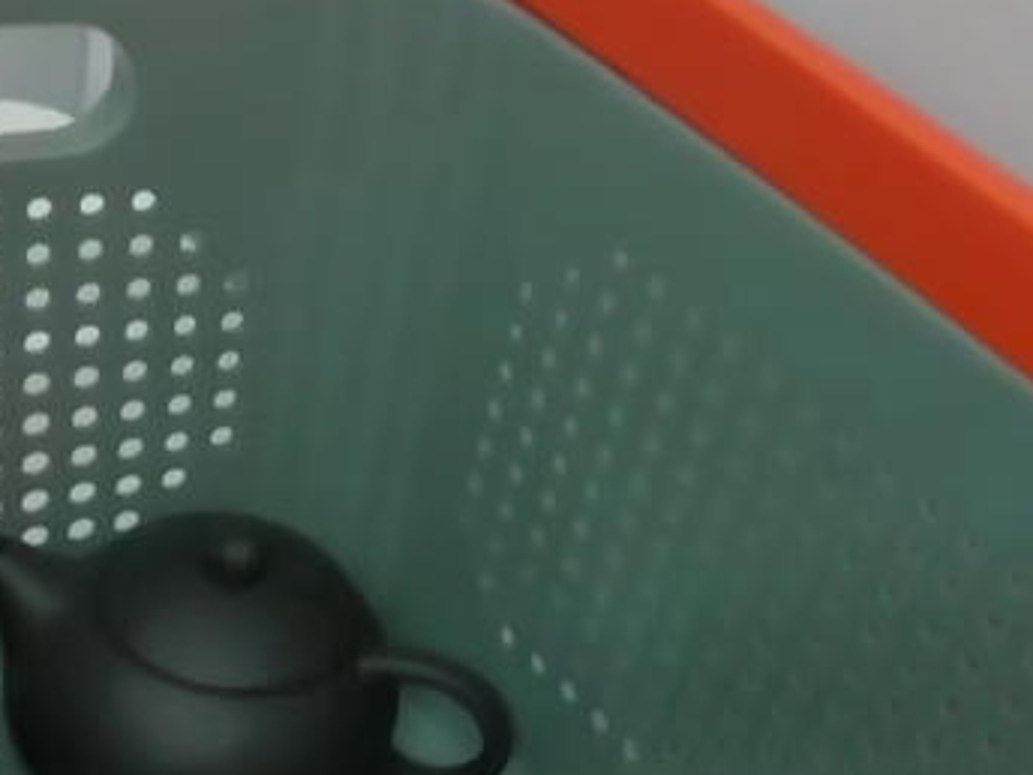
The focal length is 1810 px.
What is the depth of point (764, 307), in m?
0.352
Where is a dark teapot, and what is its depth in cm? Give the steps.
Position in the image: (202, 674)
Edge pixels: (7, 708), (433, 656)
Apparent size = √((433 − 7)² + (708 − 656)²) = 429 px
Physical size ≈ 9.5 cm
Depth = focal length × physical size ÷ apparent size = 1810 × 9.5 ÷ 429 = 40.1 cm
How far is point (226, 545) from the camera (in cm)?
41.3
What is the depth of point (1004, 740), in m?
0.344
